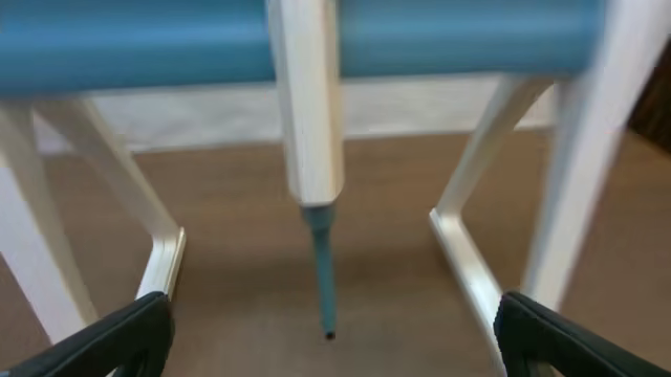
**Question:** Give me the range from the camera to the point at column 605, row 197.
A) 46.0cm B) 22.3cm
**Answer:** A)

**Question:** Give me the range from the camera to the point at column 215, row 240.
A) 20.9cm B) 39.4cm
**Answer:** B)

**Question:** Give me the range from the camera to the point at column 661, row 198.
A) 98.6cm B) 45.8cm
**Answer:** B)

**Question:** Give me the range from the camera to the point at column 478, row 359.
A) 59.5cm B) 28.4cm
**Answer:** B)

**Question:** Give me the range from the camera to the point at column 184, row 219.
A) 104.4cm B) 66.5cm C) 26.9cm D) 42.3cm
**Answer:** D)

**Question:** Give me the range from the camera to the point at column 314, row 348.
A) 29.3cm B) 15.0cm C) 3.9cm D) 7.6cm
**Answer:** A)

